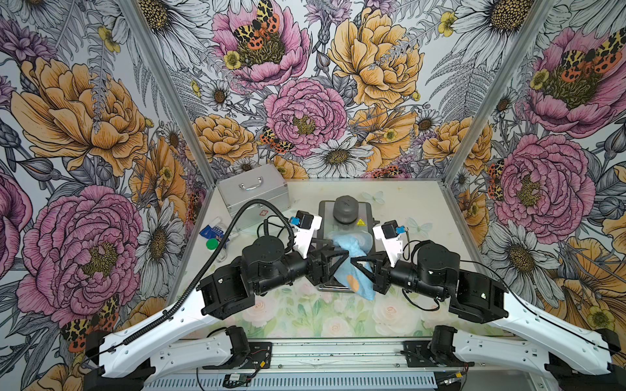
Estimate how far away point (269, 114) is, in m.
1.007
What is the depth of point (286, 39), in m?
0.806
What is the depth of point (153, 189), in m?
0.845
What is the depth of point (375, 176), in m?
1.273
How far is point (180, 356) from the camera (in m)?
0.533
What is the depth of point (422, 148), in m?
1.145
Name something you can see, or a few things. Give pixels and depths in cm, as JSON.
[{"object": "aluminium base rail", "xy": [319, 355], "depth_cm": 76.9}, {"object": "white vented cable duct", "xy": [211, 382], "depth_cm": 71.4}]
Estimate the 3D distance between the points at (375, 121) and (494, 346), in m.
0.831
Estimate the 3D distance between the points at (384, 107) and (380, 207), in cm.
43.4
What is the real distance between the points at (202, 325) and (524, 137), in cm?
104.5
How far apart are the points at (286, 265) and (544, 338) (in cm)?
46.4
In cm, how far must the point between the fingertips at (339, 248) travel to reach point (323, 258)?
9.2
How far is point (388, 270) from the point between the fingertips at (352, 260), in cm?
10.9
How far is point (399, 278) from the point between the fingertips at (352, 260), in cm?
12.3
